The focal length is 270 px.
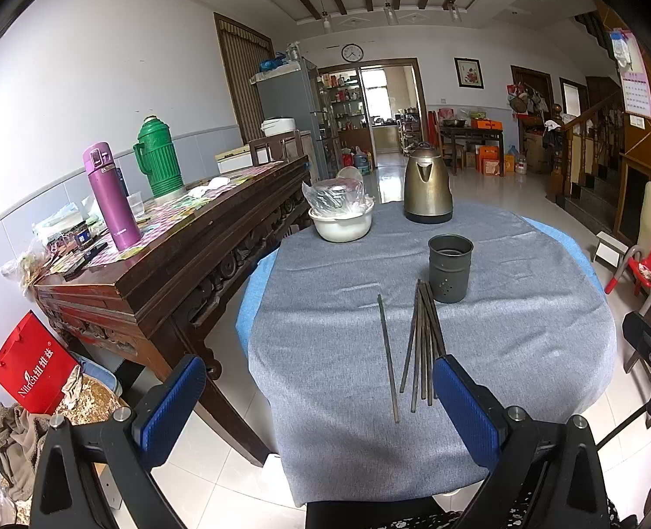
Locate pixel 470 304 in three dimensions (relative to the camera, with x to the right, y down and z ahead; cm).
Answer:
(22.0, 5.8, 36.1)

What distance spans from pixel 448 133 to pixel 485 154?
0.672 m

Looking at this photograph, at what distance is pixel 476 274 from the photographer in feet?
1.417

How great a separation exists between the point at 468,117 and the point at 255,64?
3.284m

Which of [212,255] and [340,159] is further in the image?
[340,159]

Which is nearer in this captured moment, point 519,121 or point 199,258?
point 199,258

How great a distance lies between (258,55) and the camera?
95.30 inches

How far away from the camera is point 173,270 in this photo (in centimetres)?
35.8

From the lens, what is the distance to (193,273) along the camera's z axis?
1.314ft

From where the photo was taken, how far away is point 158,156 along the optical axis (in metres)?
0.663

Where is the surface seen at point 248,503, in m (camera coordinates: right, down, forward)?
(-0.244, 0.765, 0.580)

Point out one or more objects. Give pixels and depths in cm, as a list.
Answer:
- purple flask [111, 196]: 32.6 cm
- wooden sideboard [178, 259]: 36.9 cm
- brass kettle [427, 190]: 64.0 cm
- empty dark metal holder cup [449, 268]: 35.2 cm
- plastic bag [334, 198]: 61.0 cm
- grey tablecloth [327, 321]: 39.0 cm

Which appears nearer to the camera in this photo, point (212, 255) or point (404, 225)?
point (212, 255)

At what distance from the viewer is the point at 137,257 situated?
0.308 m

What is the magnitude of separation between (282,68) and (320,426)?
308.0cm

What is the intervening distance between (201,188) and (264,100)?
95.75 inches

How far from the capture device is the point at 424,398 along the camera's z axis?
256 millimetres

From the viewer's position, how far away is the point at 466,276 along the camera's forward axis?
359 mm
